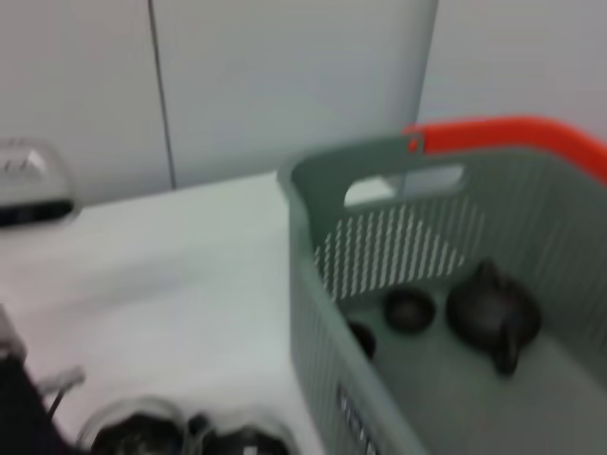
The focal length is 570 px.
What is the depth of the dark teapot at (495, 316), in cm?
51.8
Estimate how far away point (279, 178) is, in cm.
37.4
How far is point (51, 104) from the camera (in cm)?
63.1
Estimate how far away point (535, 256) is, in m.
0.54
